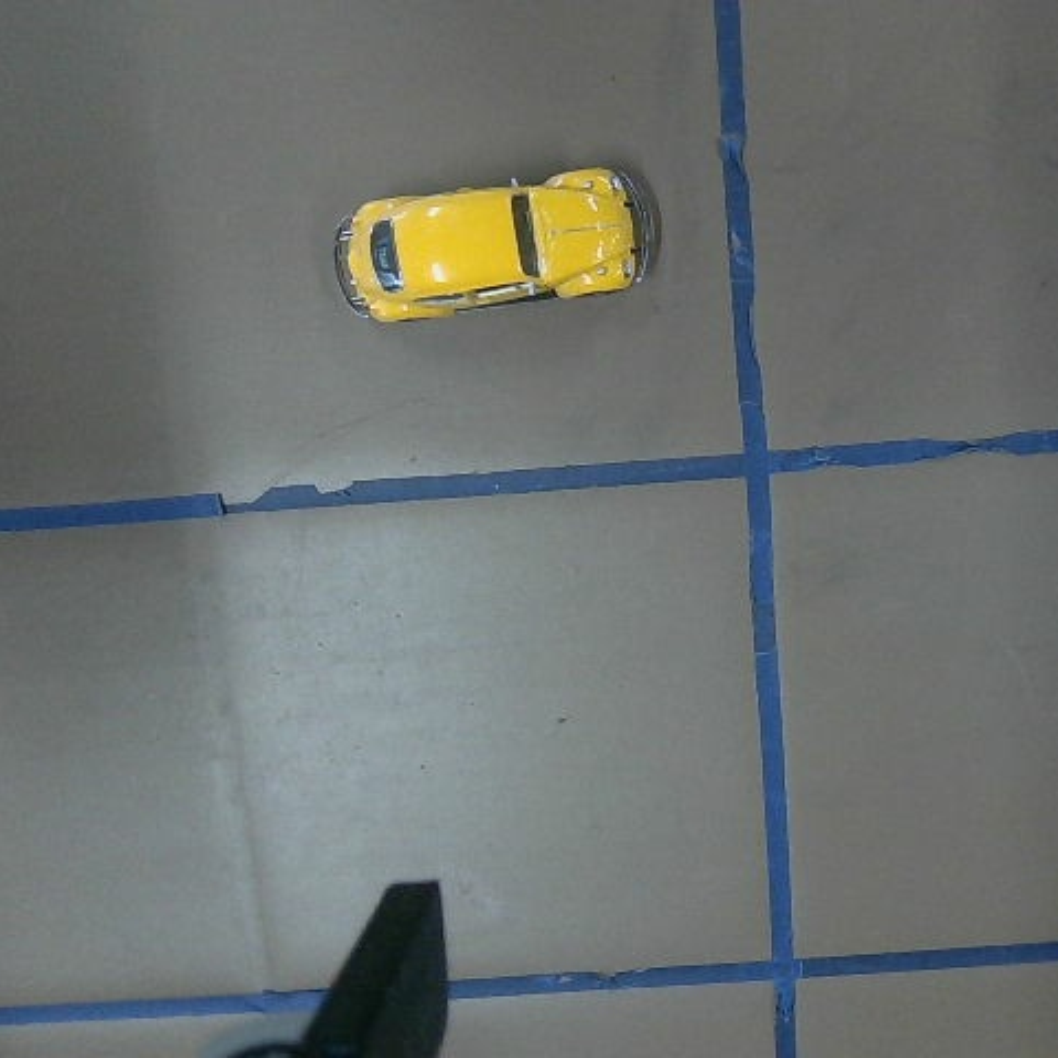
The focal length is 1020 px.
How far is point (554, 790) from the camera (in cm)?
47.2
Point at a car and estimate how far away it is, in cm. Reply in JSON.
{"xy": [576, 232], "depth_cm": 39.6}
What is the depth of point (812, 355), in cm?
43.2
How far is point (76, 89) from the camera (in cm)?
41.0
